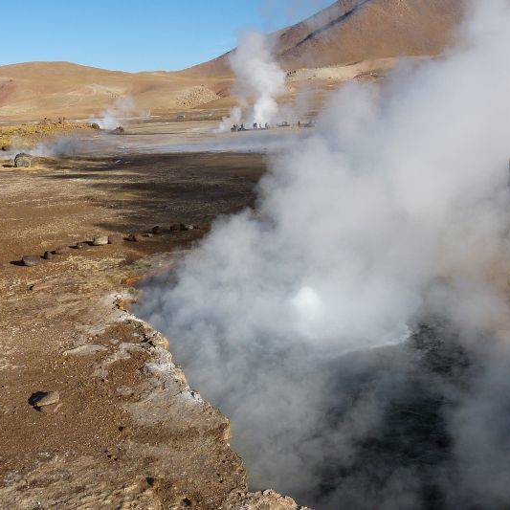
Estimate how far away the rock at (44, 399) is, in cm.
370.5
